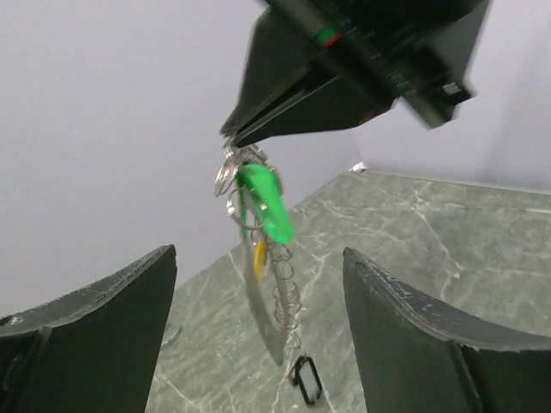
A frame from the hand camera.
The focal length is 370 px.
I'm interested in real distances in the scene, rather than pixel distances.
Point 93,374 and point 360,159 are 83.0 cm apart.
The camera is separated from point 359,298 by 11.9 cm.
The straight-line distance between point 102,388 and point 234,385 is 38.1 cm.
